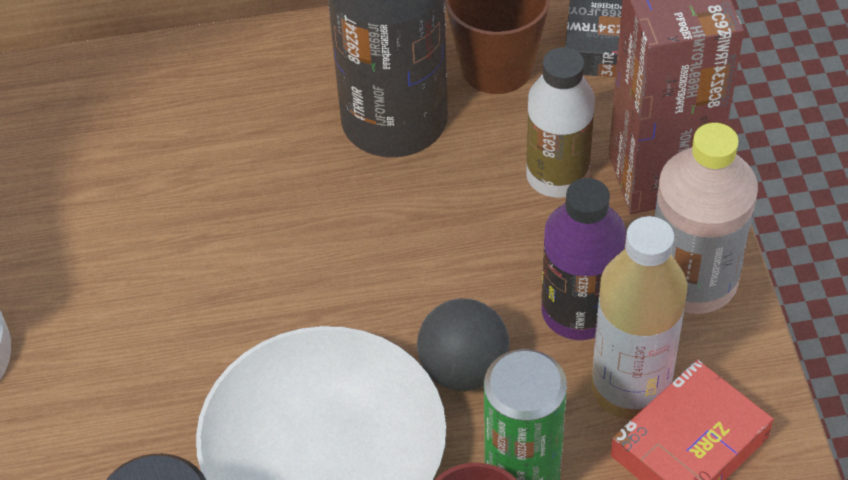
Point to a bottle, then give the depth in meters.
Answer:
(559, 124), 1.280 meters

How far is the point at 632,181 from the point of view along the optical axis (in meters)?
1.309

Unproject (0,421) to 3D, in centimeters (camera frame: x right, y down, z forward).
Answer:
(-30.8, 13.2, 124.7)

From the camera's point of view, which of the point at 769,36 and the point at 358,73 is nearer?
the point at 358,73

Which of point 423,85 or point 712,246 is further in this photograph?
point 423,85

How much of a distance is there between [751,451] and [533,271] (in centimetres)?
21.9

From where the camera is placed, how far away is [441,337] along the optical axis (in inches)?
47.48

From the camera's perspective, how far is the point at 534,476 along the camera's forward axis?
1.148 m

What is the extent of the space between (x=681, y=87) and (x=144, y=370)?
44.4 cm

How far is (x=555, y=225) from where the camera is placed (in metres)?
1.200

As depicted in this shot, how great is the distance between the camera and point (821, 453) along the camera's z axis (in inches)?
47.70

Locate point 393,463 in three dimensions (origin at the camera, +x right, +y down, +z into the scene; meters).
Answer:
(-0.022, 0.158, 1.211)

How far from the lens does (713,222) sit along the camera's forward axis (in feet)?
3.910

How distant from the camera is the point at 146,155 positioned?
1.390 m

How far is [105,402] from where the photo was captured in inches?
49.38

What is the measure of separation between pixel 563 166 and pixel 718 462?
270 millimetres

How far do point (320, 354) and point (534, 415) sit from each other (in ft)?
0.710

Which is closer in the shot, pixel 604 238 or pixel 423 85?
pixel 604 238
